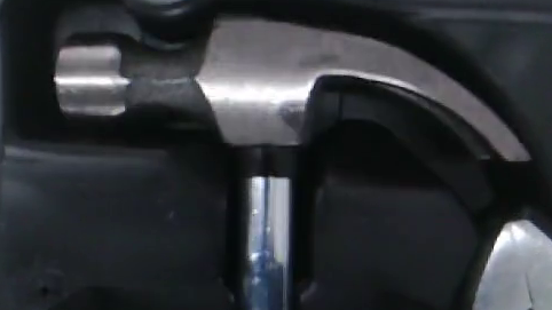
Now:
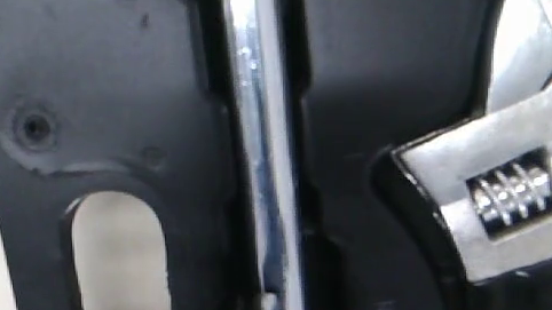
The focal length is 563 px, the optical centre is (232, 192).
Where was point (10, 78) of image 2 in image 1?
[30, 237]
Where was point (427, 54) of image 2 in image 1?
[418, 280]
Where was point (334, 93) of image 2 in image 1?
[331, 297]
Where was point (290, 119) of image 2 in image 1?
out of view
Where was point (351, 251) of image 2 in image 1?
out of view
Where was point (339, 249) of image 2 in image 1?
out of view
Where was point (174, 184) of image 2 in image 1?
out of view
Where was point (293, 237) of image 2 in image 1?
out of view
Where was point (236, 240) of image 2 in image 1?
out of view
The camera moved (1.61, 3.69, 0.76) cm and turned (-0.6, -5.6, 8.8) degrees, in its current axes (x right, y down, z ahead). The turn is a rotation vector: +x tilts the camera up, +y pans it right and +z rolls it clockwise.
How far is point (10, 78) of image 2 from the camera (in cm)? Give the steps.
Match in image 1: (30, 237)
Lens distortion: small
Without the rotation = (30, 237) rotated by (0.6, 5.6, -8.8) degrees = (99, 255)
Shift in y = 255 - 78 = 177 px
Pixels from centre = 255 - 192 = 63 px
Depth = (focal length * move down - pixels from centre * move ahead) / shift = (563 * 3.69 - 63 * 0.76) / 177 = (2077.47 - 47.88) / 177 = 2029.59 / 177 = 11.5 cm
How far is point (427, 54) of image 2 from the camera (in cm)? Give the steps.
Match in image 1: (418, 280)
Lens distortion: small
Without the rotation = (418, 280) rotated by (0.6, 5.6, -8.8) degrees = (492, 242)
Shift in y = 242 - 54 = 188 px
Pixels from centre = 242 - 192 = 50 px
Depth = (focal length * move down - pixels from centre * move ahead) / shift = (563 * 3.69 - 50 * 0.76) / 188 = (2077.47 - 38) / 188 = 2039.47 / 188 = 10.8 cm
